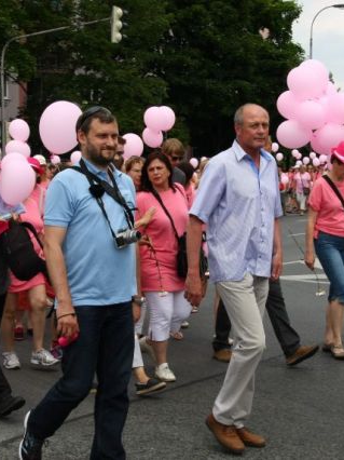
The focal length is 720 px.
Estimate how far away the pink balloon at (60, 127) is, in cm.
485.2
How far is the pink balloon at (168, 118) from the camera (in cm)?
971.1
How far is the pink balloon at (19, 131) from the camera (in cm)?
959.4
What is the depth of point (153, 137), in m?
9.711
